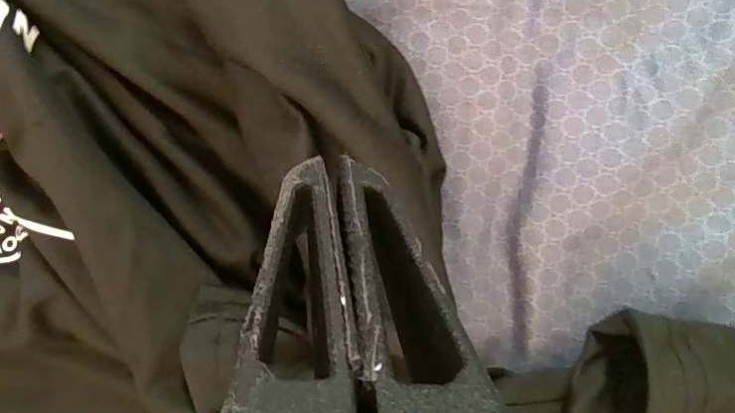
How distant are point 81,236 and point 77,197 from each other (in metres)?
0.014

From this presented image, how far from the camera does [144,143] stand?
231 millimetres

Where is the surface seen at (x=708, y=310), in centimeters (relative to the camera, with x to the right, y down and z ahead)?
(11.6, 3.5, 23.8)

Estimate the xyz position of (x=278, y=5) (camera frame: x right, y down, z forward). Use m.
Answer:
(-0.027, -0.061, 0.190)

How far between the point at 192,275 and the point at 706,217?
175 mm

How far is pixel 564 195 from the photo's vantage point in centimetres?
23.4

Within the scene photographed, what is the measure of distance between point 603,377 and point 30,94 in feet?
0.725

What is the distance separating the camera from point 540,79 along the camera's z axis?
8.99 inches

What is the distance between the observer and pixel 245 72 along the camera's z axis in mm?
187

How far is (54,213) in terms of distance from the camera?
0.764ft

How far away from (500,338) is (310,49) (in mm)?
129

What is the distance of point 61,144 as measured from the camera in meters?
0.212

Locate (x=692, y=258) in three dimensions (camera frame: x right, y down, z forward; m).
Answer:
(0.110, 0.017, 0.234)

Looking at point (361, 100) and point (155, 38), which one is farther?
point (155, 38)

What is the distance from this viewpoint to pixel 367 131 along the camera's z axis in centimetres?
17.9

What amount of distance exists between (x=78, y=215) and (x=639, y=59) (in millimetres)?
194

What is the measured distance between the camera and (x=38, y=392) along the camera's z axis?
0.770ft

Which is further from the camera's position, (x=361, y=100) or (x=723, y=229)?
(x=723, y=229)

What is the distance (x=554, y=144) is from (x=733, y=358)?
86 mm

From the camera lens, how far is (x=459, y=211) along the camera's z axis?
241mm

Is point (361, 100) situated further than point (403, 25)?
No
